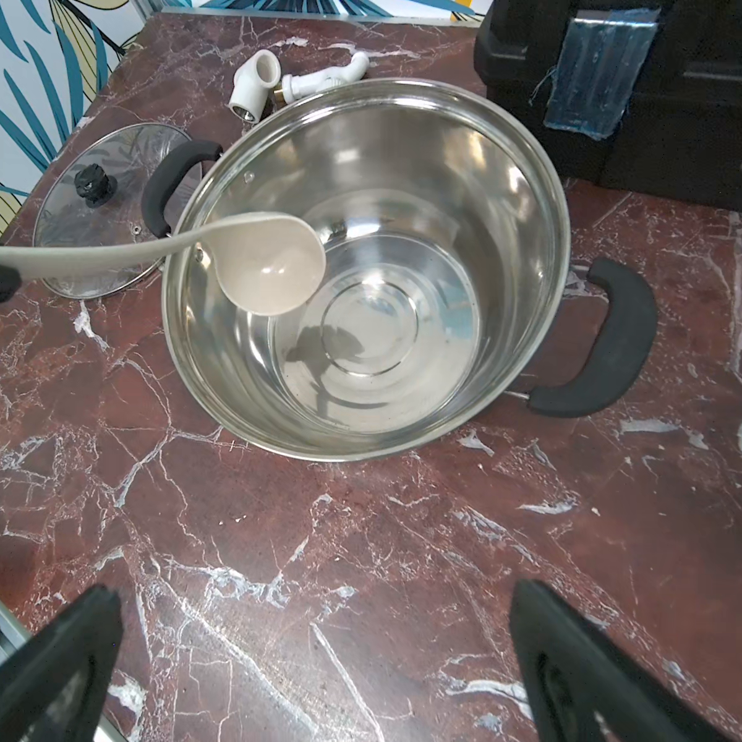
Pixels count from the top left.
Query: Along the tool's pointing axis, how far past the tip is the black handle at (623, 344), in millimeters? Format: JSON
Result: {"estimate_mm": 118}
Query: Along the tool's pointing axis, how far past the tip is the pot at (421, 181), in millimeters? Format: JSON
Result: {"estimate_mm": 290}
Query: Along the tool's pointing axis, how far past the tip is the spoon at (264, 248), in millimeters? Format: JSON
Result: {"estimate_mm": 255}
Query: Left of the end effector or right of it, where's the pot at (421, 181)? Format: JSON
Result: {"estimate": "right"}
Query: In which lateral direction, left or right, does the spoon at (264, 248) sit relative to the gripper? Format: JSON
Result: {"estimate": "left"}
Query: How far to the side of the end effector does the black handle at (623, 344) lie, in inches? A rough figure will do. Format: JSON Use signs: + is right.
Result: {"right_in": 6}
